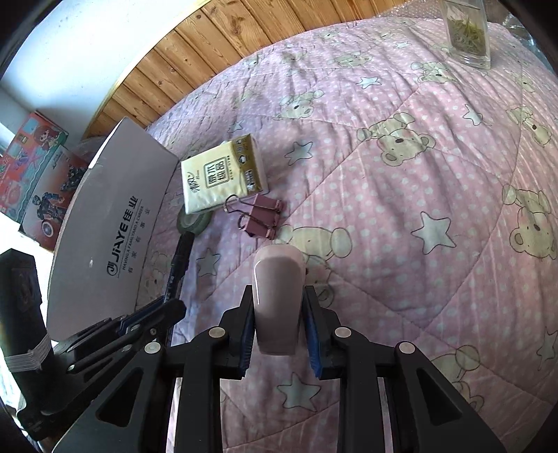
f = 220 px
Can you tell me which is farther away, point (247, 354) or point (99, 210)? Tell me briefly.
I'd go with point (99, 210).
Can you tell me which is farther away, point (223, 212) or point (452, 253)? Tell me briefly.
I'd go with point (223, 212).
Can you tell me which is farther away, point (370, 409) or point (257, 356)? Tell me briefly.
I'd go with point (257, 356).
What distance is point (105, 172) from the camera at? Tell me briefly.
About 191 millimeters from the camera.
